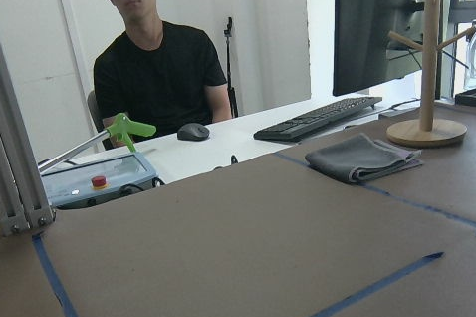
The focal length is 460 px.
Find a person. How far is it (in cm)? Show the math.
Location: (156, 74)
Edge pixels: (95, 60), (211, 41)
Size in the image = √((211 − 95)² + (60 − 41)²) = 118 px
Actual size ≈ 42.8 cm
Distance = focal length × actual size ÷ size in the image = 460 × 42.8 ÷ 118 = 166.8 cm
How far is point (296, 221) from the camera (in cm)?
55.0
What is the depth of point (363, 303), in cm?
39.1
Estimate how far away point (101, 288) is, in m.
0.460
